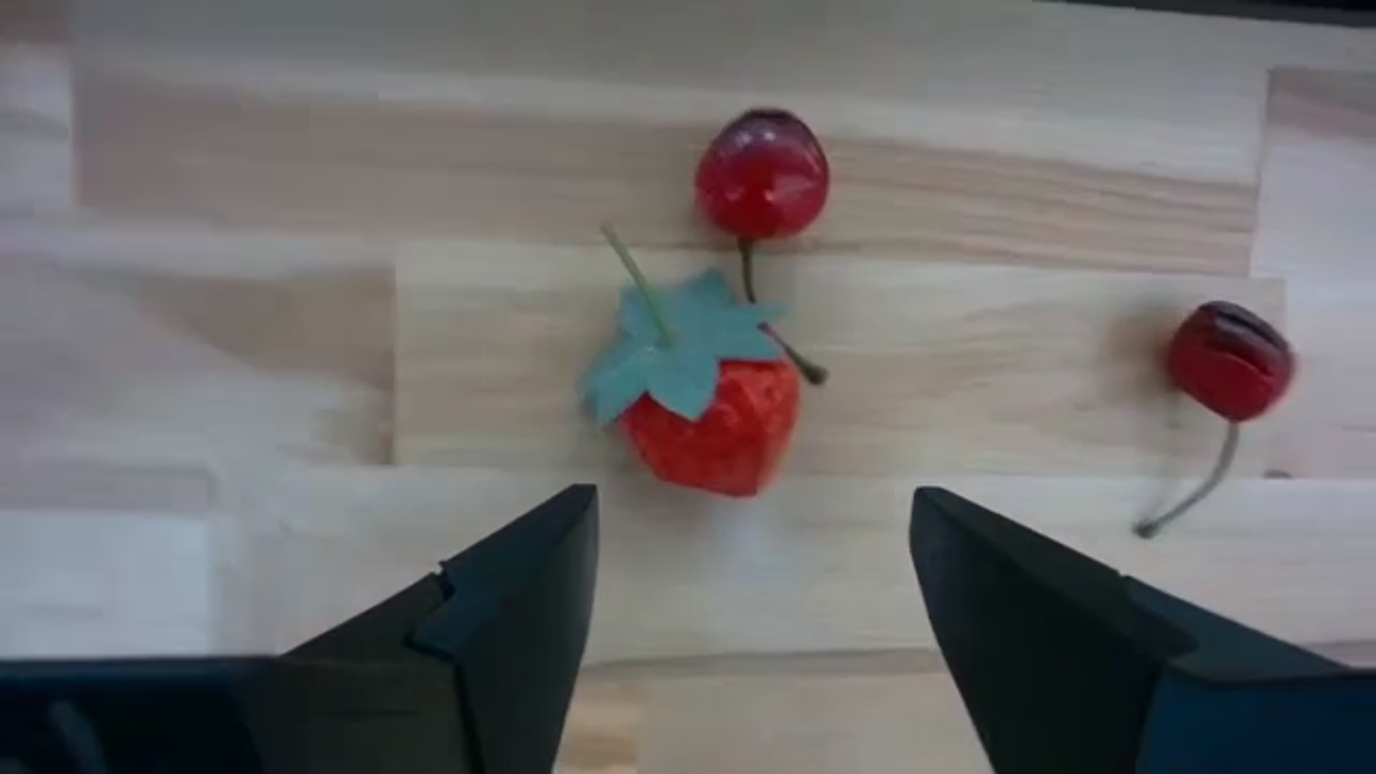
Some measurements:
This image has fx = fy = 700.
where is the small red berry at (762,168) relative to the camera? answer as x, y, z in millimeters, using x right, y down, z forward. -> (12, -39, 120)
